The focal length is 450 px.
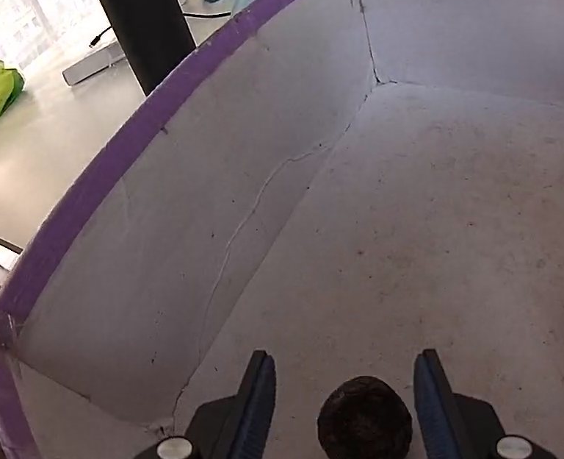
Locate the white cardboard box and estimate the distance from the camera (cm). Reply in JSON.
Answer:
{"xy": [172, 182], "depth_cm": 19.8}

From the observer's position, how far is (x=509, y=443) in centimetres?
7.1

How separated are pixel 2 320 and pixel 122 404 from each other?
74 millimetres

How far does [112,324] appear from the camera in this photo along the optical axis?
176 millimetres

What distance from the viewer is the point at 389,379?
0.190m

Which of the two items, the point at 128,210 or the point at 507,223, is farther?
the point at 507,223

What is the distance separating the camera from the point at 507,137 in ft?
0.850

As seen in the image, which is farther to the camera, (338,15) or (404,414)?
(338,15)

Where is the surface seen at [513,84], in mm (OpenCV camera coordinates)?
(158, -104, 275)

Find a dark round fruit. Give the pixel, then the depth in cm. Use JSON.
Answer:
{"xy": [365, 435], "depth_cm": 15.2}

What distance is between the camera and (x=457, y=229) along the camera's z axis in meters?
0.230

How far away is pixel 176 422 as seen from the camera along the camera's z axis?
20.9 centimetres

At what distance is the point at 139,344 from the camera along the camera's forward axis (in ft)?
0.623

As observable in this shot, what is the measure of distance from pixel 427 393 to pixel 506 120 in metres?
0.235

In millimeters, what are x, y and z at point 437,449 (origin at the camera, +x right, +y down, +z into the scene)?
(31, 46, 82)

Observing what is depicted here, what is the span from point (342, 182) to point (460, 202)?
7.5 centimetres

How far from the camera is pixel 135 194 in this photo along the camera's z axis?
18.0cm

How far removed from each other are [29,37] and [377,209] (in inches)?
42.12

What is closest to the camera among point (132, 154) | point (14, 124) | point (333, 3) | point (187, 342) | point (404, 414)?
point (404, 414)
